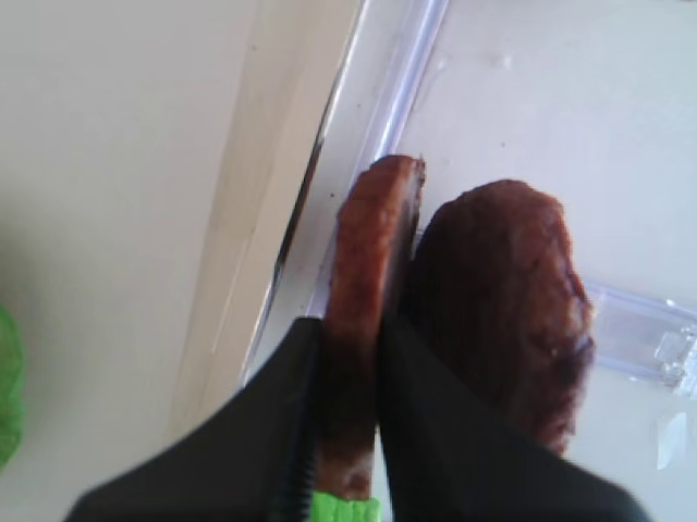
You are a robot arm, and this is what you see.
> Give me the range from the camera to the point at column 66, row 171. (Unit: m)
The depth is 0.167 metres.
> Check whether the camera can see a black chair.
no
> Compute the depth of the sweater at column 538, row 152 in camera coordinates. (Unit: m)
I can't spot any sweater.
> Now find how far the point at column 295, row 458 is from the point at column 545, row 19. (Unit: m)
I get 0.166 metres.
